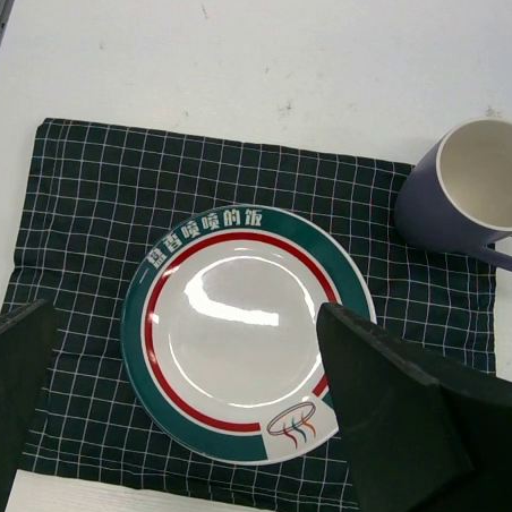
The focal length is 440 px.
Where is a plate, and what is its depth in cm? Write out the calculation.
Pixel: (241, 332)
Edge pixels: (201, 454), (283, 209)
Size in pixels = √((283 - 201)² + (454 - 209)²) = 258 px
True size ≈ 19.8 cm
Distance = focal length · true size / size in pixels = 440 · 19.8 / 258 = 33.8 cm
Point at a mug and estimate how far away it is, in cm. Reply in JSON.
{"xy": [485, 196], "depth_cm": 32.6}
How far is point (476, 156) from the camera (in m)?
0.315
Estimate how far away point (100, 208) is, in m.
0.379
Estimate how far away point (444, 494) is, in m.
0.073
